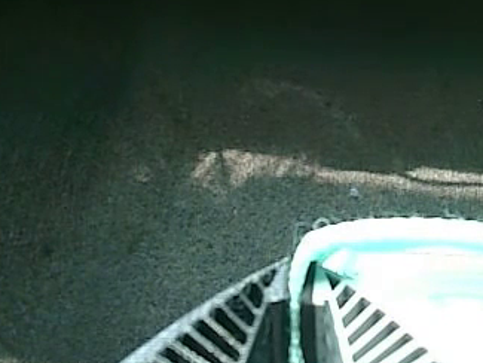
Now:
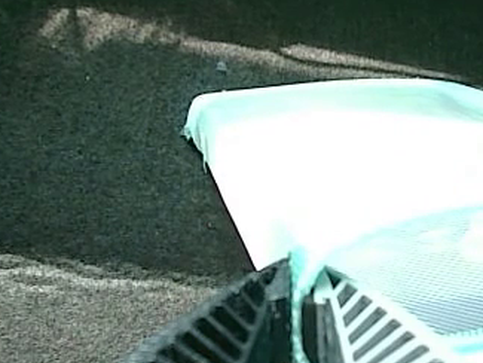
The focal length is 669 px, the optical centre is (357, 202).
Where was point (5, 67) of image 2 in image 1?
[163, 207]
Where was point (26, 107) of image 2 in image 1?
[181, 242]
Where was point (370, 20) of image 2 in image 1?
out of view
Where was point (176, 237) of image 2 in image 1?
hidden
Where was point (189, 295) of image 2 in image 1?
out of view
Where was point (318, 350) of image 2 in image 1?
on the gripper
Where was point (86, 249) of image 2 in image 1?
out of view
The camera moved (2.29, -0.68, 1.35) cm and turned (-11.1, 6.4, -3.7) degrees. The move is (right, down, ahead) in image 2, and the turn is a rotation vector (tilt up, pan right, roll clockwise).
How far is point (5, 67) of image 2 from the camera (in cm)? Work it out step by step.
Same point in image 1: (163, 207)
Lens distortion: small
With the camera's turn undone = (163, 207) rotated by (11.1, -6.4, 3.7) degrees = (78, 57)
Shift in x = 78 - 5 = 73 px
Pixels from centre = 78 - 357 = -279 px
Depth = (focal length · move right - pixels from centre · move ahead) / shift = (669 · 2.29 - (-279) · 1.35) / 73 = (1532.01 - (-376.65)) / 73 = 1908.66 / 73 = 26.1 cm
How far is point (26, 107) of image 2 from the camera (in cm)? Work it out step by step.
Same point in image 1: (181, 242)
Lens distortion: small
With the camera's turn undone = (181, 242) rotated by (11.1, -6.4, 3.7) degrees = (98, 96)
Shift in x = 98 - 26 = 72 px
Pixels from centre = 98 - 357 = -259 px
Depth = (focal length · move right - pixels from centre · move ahead) / shift = (669 · 2.29 - (-259) · 1.35) / 72 = (1532.01 - (-349.65)) / 72 = 1881.66 / 72 = 26.1 cm
